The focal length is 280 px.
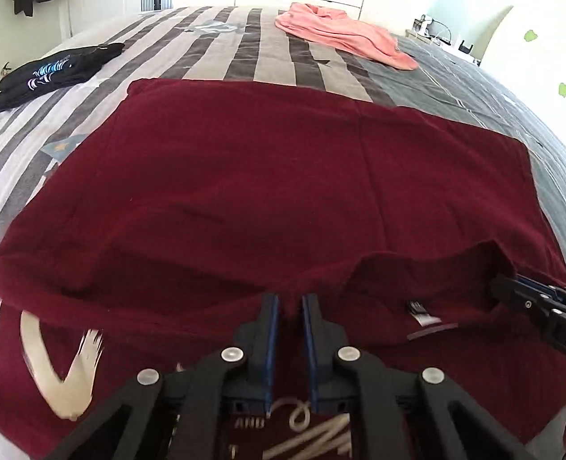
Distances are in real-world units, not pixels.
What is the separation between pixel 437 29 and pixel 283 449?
6.501ft

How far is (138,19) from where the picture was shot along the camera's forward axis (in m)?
0.67

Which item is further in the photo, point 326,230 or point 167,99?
point 167,99

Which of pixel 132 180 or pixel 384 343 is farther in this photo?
pixel 132 180

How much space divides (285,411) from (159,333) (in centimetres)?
7.3

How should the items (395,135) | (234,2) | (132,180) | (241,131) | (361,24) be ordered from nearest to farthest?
(132,180)
(241,131)
(395,135)
(361,24)
(234,2)

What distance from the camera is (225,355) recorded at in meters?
0.08

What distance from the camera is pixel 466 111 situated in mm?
439

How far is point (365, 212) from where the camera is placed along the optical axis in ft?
0.64

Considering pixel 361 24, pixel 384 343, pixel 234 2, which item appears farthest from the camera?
pixel 234 2

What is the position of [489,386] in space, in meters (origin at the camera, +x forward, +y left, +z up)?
(0.121, -0.137, -0.105)

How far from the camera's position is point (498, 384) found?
121 mm

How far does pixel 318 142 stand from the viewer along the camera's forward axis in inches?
9.13

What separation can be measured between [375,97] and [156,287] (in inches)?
14.35

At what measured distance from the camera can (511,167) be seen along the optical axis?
0.26 m

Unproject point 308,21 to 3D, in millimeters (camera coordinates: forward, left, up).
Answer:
(529, -60, 511)

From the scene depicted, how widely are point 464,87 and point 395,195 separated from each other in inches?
26.62

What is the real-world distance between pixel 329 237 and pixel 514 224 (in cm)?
21.6

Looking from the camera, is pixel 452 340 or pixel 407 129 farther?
pixel 407 129

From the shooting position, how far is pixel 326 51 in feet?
1.58

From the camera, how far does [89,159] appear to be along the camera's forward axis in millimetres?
166

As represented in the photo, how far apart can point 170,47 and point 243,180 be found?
0.47 metres

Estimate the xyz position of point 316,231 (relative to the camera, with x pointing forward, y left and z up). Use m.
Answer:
(0.178, -0.022, -0.001)
